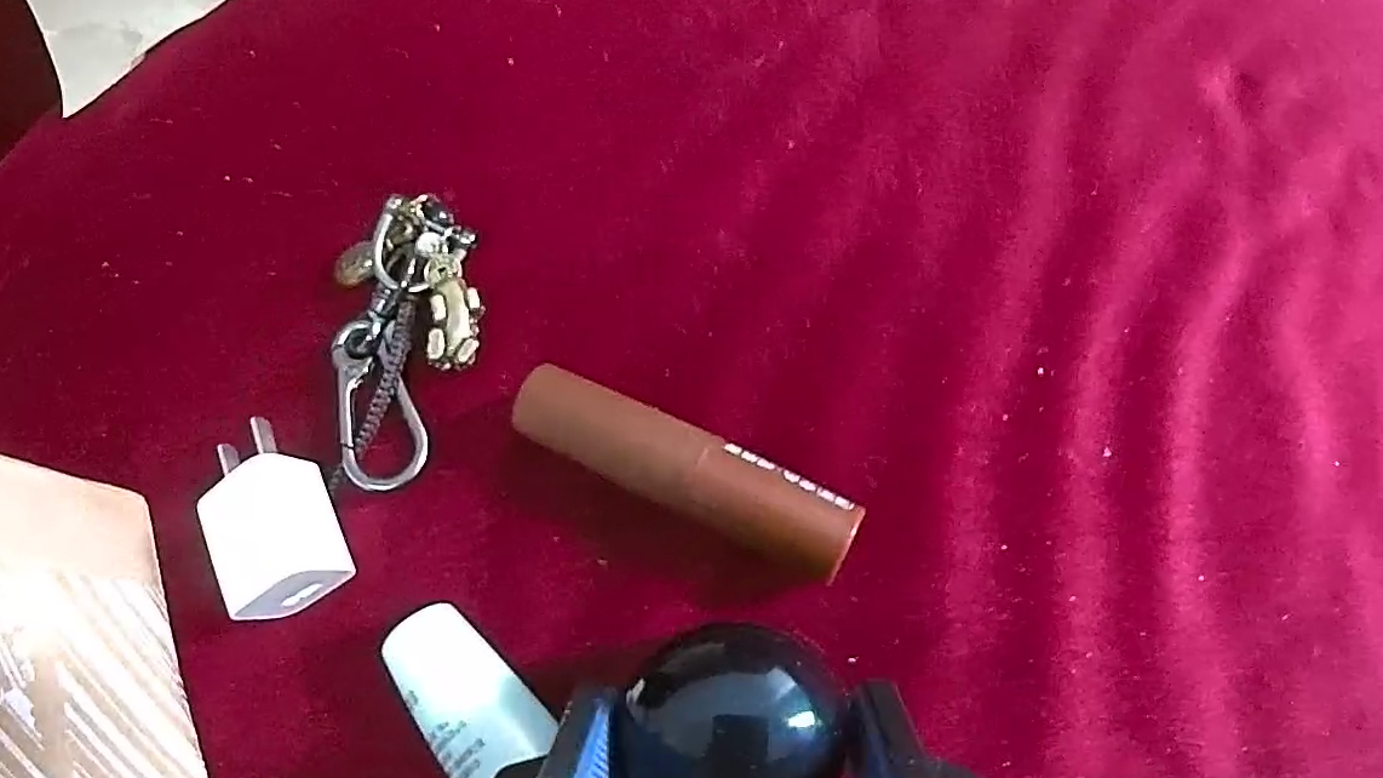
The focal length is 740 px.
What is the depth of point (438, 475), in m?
0.160
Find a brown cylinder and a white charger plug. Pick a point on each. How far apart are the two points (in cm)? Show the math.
Brown cylinder: pixel (690, 474), depth ≈ 14.1 cm
White charger plug: pixel (273, 547), depth ≈ 13.5 cm
Gap in the image plane ≈ 9.2 cm
Depth gap = 14.1 - 13.5 = 0.6 cm
Distance = √(gap in the image plane² + depth gap²) = √(9.2² + 0.6²) = 9.2 cm
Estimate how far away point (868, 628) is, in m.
0.148
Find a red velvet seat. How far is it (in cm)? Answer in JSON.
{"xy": [1114, 274], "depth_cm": 16.2}
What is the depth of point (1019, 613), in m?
0.147
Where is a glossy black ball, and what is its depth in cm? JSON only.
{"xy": [733, 747], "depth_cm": 10.8}
